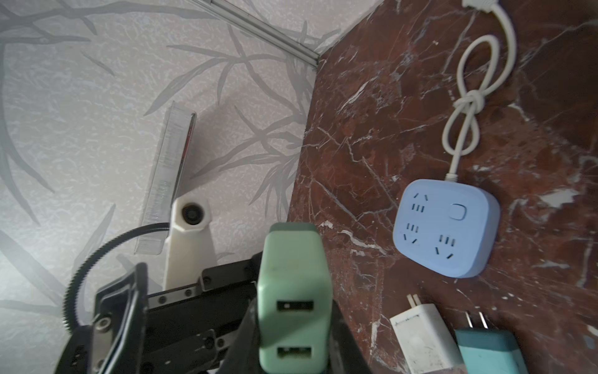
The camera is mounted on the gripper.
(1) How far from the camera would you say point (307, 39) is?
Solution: roughly 67.9 centimeters
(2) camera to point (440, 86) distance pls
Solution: roughly 30.6 centimeters
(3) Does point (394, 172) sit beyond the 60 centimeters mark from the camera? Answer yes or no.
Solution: no
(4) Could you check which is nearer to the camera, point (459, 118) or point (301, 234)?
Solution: point (301, 234)
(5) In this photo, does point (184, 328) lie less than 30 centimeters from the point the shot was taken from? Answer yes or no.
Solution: yes
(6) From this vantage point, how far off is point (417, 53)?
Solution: roughly 35.2 centimeters
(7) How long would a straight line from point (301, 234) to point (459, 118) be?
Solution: roughly 30.0 centimeters
